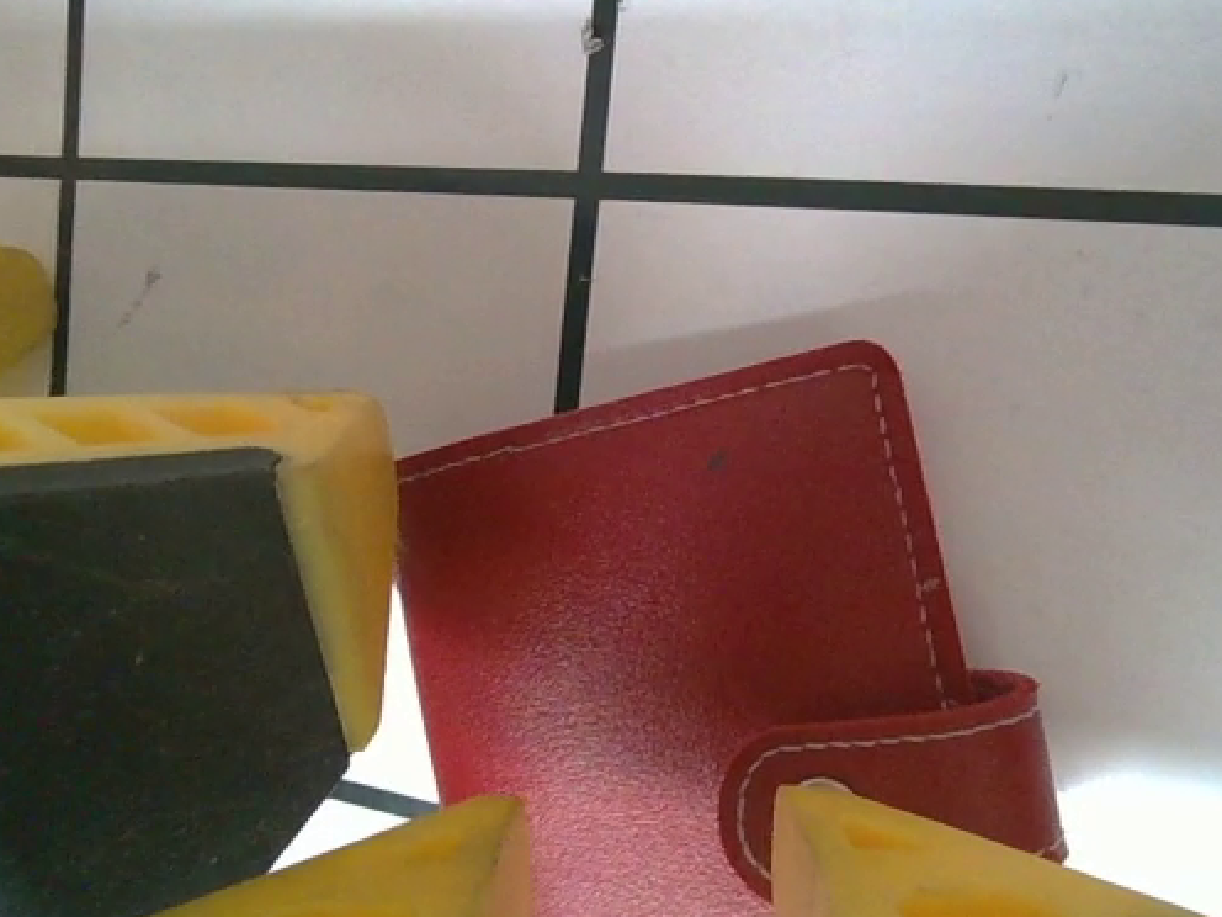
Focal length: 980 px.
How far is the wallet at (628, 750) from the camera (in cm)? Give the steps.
Actual size ≈ 7.4 cm
Edges: (445, 800), (961, 661)
Apparent size = √((961 − 445)² + (800 − 661)²) = 534 px
Distance from the camera = focal length × actual size / apparent size = 980 × 7.4 / 534 = 13.6 cm
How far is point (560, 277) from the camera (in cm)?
14.5
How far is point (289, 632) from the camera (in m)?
0.089
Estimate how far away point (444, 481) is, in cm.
13.5
